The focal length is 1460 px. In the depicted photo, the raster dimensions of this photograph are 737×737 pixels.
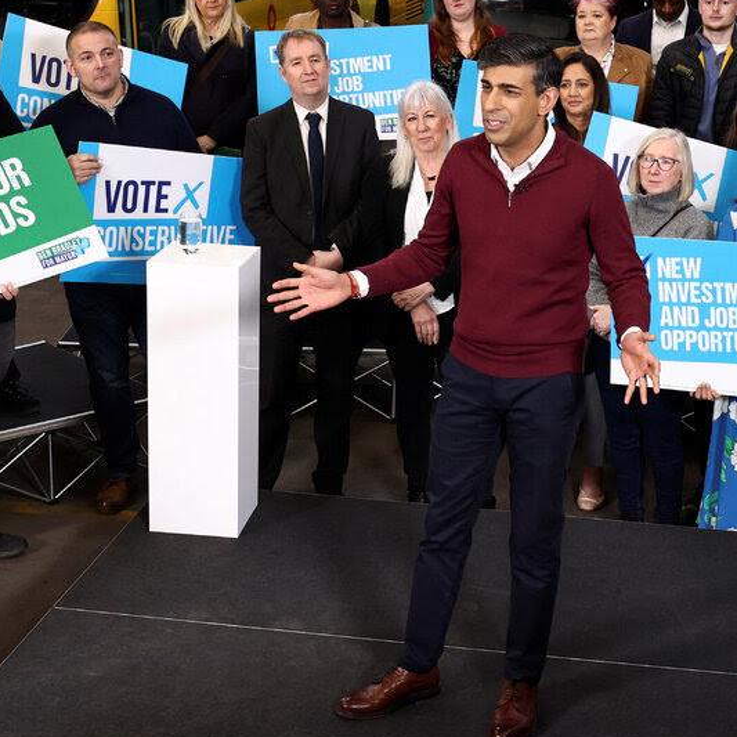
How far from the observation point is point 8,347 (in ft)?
19.3

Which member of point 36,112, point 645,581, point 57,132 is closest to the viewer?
point 645,581

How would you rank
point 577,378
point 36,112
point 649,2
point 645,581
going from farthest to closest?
1. point 649,2
2. point 36,112
3. point 645,581
4. point 577,378

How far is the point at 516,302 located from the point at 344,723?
1350mm

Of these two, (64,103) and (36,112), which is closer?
(64,103)

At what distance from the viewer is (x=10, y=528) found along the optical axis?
6585 mm

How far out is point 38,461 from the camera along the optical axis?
7.39m

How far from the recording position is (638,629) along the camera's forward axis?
484cm

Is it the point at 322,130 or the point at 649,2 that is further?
the point at 649,2

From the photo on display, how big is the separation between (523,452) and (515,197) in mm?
729

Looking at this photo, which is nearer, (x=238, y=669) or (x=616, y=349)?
(x=238, y=669)

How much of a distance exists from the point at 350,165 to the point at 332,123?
7.2 inches

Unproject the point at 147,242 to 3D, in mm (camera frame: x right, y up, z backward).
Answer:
(-996, 569, -6733)

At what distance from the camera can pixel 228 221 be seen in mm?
7001

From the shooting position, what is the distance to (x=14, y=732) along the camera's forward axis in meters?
4.30

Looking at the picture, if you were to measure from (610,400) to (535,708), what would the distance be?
1.99 meters

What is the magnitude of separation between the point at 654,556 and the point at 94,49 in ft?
10.2

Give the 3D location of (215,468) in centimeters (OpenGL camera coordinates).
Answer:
(-57, -37, -550)

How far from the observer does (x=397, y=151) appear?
6.07 metres

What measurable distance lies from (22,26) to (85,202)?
83.1 inches

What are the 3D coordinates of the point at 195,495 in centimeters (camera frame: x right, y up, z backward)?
(-64, -48, -555)

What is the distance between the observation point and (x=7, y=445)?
7.75 m

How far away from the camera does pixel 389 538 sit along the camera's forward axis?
556 cm
